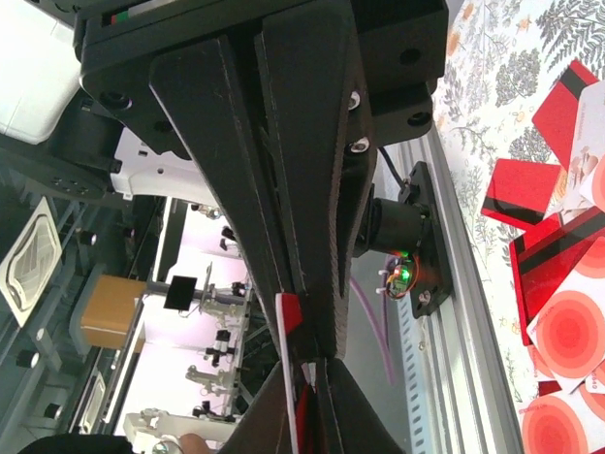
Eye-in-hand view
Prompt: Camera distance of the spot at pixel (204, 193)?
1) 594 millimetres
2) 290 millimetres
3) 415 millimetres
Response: 3

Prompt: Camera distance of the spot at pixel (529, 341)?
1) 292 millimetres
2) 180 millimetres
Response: 1

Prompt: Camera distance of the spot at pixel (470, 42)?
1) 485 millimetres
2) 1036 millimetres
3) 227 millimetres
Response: 1

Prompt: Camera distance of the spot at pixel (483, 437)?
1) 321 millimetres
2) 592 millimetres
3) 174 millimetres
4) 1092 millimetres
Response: 1

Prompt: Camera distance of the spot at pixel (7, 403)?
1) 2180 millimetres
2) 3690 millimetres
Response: 2

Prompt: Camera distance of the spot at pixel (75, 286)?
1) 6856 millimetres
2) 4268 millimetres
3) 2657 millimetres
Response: 2

